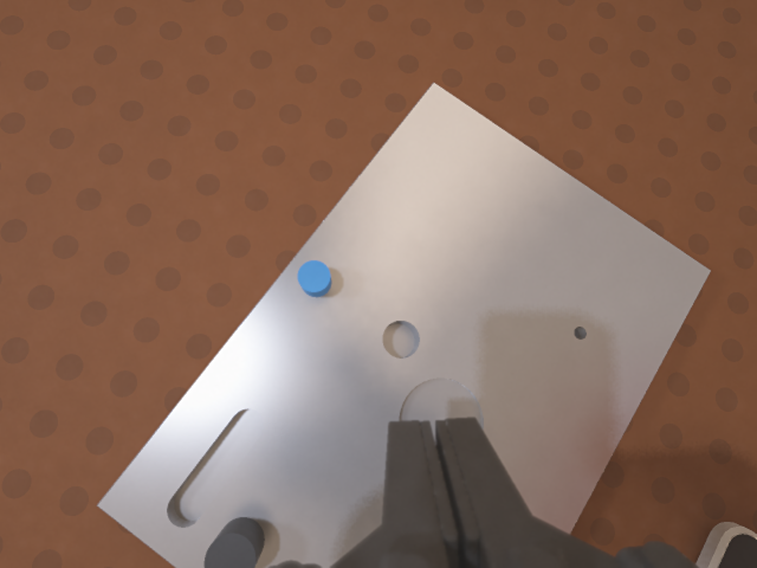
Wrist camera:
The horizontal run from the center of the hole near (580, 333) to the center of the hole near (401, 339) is 7 centimeters.
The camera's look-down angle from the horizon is 78°.
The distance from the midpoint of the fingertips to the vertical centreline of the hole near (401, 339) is 3 centimeters.
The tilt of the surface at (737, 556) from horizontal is 0°.
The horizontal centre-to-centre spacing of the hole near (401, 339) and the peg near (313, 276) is 4 centimeters.
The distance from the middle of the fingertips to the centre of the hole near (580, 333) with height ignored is 8 centimeters.
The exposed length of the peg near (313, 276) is 1 centimeter.
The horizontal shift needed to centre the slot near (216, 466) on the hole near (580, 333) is 14 centimeters.
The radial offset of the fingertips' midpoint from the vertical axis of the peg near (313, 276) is 6 centimeters.
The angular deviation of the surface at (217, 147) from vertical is 90°.
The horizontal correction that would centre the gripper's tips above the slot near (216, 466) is 7 centimeters.
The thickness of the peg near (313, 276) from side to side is 1 centimeter.
